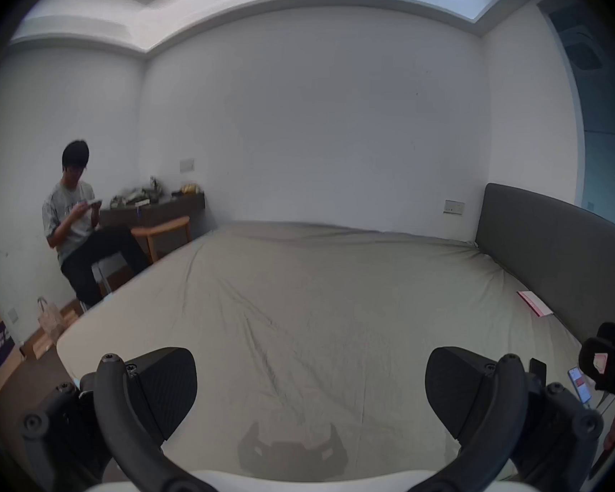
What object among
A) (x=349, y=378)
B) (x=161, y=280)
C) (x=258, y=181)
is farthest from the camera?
(x=258, y=181)

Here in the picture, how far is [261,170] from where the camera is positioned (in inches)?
55.82

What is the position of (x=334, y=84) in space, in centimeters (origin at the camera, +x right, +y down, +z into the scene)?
(17.5, -110.5, 110.5)

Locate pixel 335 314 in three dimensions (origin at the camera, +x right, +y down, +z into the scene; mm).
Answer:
(87, 214, 606)

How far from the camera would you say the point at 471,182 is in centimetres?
113.9

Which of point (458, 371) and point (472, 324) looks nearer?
point (458, 371)

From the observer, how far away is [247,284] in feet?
2.478

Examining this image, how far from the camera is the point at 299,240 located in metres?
1.196

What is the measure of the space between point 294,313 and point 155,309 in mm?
495

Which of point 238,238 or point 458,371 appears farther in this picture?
point 238,238

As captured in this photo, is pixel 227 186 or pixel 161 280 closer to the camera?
pixel 161 280

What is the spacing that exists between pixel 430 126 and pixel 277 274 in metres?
1.369

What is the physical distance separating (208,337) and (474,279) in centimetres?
113.6

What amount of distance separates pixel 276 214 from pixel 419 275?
42.42 inches

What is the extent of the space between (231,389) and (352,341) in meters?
0.327

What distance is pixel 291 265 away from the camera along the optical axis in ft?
3.004

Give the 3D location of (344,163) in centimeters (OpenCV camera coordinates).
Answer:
(24.9, -56.3, 129.7)

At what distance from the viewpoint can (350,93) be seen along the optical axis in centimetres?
111.3

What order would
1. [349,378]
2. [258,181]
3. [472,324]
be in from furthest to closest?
[258,181] > [472,324] > [349,378]

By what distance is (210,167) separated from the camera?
1.473 metres

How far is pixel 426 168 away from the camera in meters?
1.194

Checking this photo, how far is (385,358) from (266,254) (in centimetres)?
74.0

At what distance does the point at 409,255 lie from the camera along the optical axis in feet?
3.374
